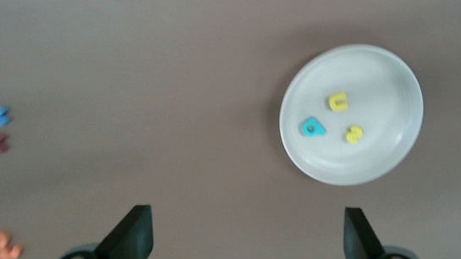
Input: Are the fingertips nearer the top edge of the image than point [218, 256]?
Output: yes
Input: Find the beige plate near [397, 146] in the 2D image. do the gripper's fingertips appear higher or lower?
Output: lower
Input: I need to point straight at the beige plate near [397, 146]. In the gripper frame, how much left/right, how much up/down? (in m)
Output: 0.194 m to the right, 0.049 m down
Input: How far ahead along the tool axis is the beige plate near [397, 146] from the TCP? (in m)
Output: 0.301 m
